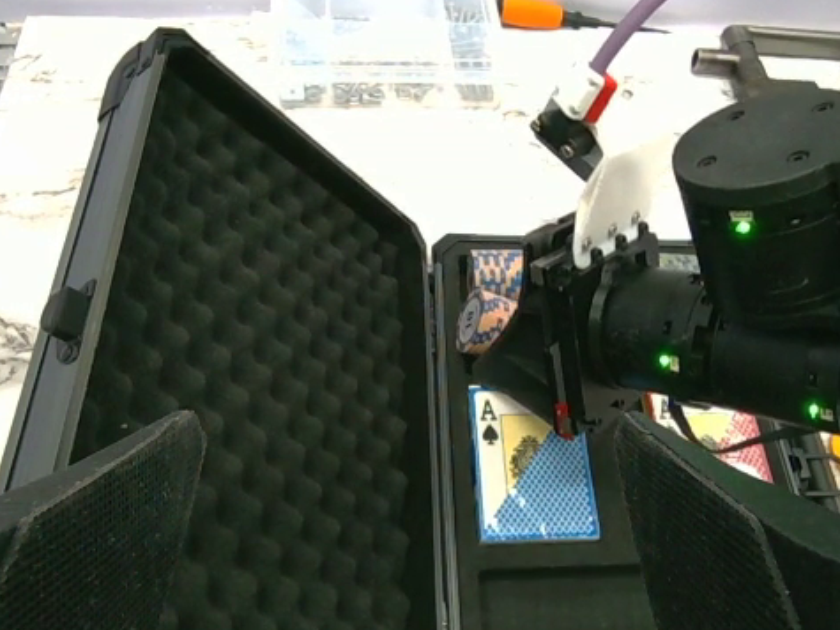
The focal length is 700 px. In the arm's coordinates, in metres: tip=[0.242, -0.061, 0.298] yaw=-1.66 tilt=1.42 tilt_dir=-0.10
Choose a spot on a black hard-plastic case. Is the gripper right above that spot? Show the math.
Black hard-plastic case: pixel (243, 285)
Spot straight below the gripper: (385, 616)
Gap right in the picture: about -0.077 m
Gap up in the picture: about 0.141 m
Picture right, in the arm's axes = (cos(yaw), sin(yaw)) = (cos(-1.66), sin(-1.66)) = (-0.089, -0.996)
Picture up, in the arm's axes = (-sin(yaw), cos(yaw)) = (0.996, -0.089)
Move = gap right * picture right + gap up * picture up = -0.077 * (-0.089, -0.996) + 0.141 * (0.996, -0.089) = (0.147, 0.064) m
Target = tip + move = (0.242, -0.061) + (0.147, 0.064) = (0.389, 0.003) m
Distance to move = sqrt(0.147^2 + 0.064^2) = 0.160 m
Lined up (within 0.02 m)? 0.160 >= 0.02, so no
